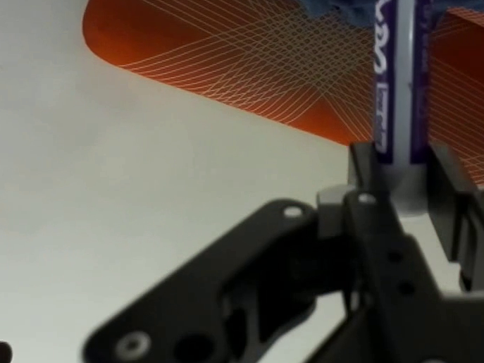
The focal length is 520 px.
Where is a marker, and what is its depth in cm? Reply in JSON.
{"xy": [404, 54], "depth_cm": 16.1}
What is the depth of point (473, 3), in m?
0.982
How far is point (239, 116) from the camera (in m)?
1.173
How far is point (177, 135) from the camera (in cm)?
113.9
